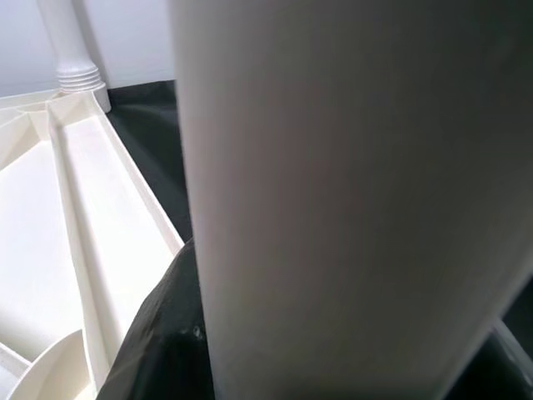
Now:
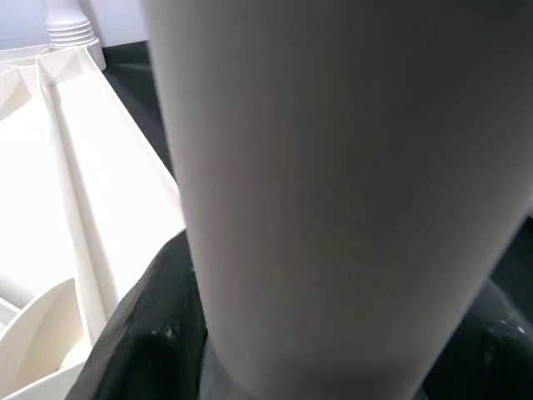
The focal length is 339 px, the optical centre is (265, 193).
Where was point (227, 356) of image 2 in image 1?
out of view
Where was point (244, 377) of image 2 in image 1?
out of view
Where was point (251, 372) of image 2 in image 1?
out of view
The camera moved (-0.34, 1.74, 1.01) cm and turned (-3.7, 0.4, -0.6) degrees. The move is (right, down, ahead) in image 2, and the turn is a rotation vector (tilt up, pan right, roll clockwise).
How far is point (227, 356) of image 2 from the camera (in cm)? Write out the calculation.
Match in image 1: out of view, so can't triangulate
Estimated depth ≈ 6.1 cm
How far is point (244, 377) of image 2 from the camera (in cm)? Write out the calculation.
Match in image 1: out of view, so can't triangulate
Estimated depth ≈ 6.2 cm
